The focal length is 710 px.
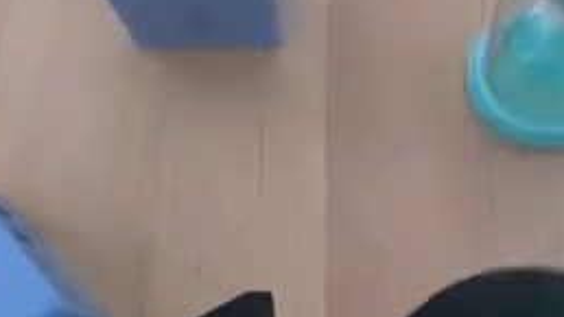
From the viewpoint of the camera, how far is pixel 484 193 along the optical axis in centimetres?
19.3

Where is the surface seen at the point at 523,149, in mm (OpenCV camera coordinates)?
(69, -3, 196)

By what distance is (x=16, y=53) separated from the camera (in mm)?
224

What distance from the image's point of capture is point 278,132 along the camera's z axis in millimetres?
207

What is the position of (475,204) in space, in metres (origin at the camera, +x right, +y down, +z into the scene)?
(0.054, 0.013, 0.193)

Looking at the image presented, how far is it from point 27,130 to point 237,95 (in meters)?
0.058

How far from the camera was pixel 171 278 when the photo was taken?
196mm

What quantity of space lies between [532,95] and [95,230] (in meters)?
0.122

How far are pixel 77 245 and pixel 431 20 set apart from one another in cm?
11.9

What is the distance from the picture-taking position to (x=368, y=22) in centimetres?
21.5

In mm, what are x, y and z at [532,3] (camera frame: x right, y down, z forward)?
(56, -35, 154)

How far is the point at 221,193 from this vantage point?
20.2cm

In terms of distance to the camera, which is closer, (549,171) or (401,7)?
(549,171)

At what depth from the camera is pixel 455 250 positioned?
0.620 feet

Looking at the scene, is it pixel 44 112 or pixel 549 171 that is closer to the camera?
pixel 549 171

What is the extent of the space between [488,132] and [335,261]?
58 mm

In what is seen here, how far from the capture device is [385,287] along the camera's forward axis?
188 mm

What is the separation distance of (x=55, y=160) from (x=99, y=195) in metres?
0.016

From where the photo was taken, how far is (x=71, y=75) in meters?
0.220

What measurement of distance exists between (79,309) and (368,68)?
0.330 ft
